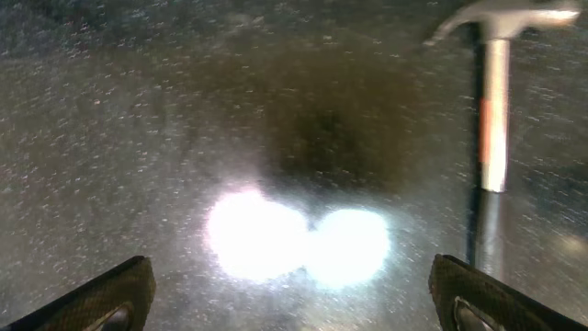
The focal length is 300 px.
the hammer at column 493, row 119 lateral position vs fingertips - 10.9 cm to the right
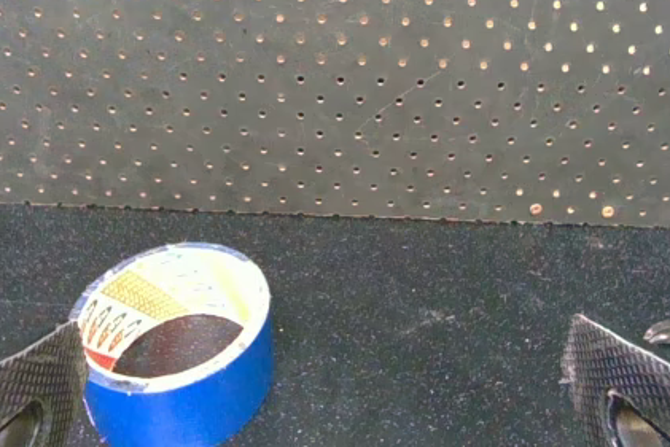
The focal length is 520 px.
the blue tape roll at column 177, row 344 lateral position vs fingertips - 8.2 cm to the left
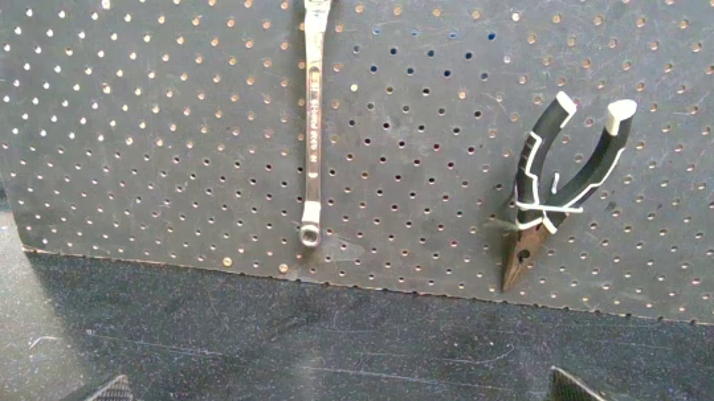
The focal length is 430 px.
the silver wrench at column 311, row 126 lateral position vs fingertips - 3.0 cm to the left
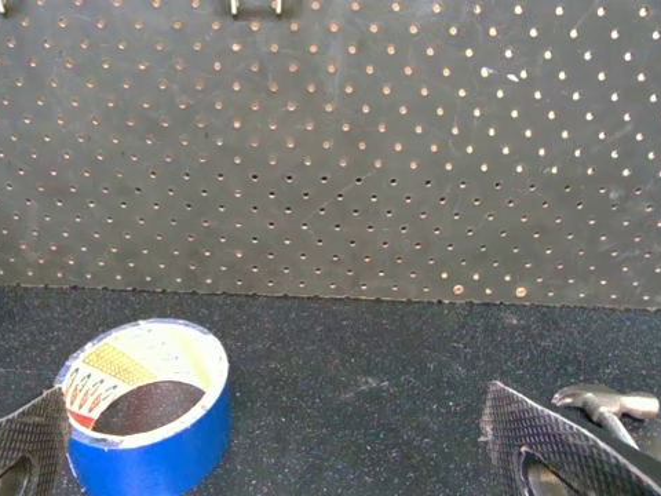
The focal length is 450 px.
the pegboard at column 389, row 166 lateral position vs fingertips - 7.6 cm to the right
